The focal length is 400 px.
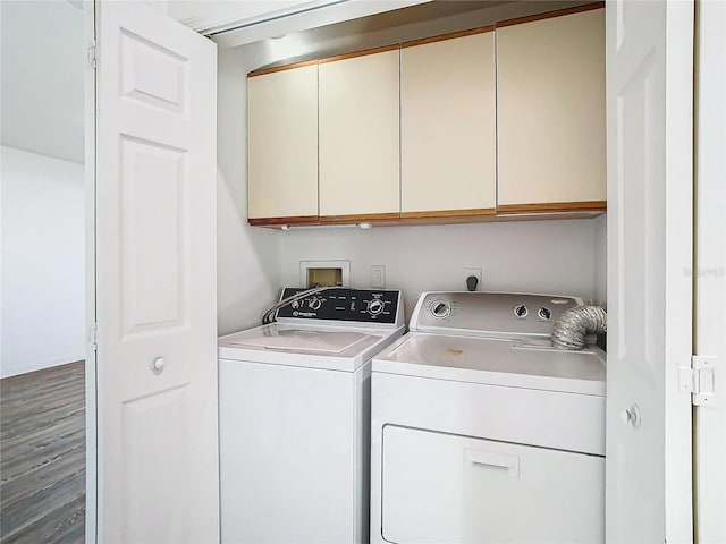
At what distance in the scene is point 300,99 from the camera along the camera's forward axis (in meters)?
1.93

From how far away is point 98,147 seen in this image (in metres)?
1.17

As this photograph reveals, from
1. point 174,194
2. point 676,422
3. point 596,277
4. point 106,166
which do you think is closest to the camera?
point 676,422

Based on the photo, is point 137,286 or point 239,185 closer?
point 137,286

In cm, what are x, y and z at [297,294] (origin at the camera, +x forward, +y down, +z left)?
(219, 12, 36)

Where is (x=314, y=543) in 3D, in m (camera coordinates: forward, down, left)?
(1.46, 1.01, 0.18)

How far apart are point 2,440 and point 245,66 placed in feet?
9.69

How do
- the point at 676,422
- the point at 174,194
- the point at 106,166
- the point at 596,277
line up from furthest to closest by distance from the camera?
the point at 596,277 → the point at 174,194 → the point at 106,166 → the point at 676,422

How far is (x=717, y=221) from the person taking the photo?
64 centimetres

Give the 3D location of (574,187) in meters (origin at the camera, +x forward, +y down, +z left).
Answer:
(1.49, -0.32, -0.80)

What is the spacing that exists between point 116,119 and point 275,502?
1.45 m

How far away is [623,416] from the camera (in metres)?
0.94

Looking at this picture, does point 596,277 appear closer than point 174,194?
No

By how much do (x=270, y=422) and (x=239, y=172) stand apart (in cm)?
123

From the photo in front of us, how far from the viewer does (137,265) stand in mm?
1276

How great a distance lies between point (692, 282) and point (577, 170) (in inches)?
36.8

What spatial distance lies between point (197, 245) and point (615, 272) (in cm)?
135

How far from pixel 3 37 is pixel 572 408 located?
3.09 meters

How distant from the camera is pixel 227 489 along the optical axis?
63.6 inches

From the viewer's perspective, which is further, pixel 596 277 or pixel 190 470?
pixel 596 277

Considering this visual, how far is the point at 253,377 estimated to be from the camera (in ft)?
5.07

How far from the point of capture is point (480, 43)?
1.61 meters

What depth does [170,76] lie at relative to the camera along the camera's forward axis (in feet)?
4.48
